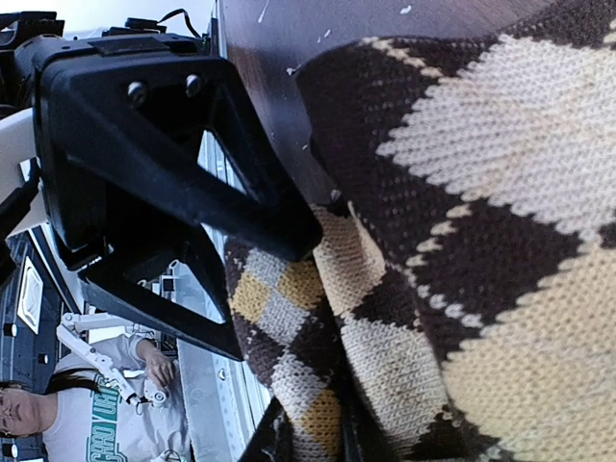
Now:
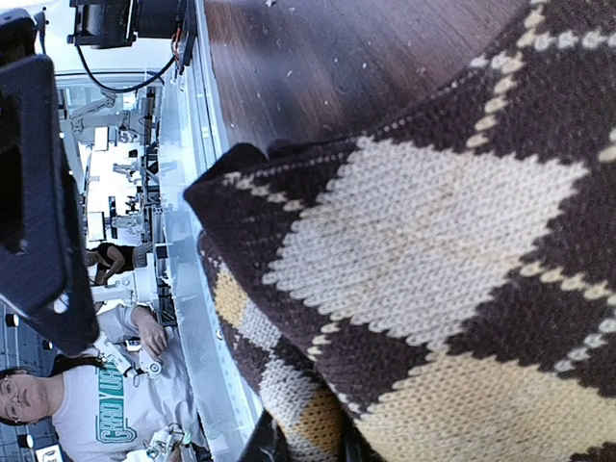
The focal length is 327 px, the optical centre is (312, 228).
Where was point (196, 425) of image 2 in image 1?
[189, 455]
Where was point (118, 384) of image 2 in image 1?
[112, 409]
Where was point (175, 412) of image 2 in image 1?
[168, 441]
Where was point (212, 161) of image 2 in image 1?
hidden
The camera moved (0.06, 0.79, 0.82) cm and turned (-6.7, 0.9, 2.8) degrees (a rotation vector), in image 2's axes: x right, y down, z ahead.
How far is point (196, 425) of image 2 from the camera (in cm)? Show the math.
Match in image 1: (189, 455)
Lens distortion: too large to triangulate
Depth ≈ 78.2 cm
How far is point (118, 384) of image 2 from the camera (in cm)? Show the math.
Match in image 1: (112, 409)
Lens distortion: too large to triangulate
Depth ≈ 74.9 cm
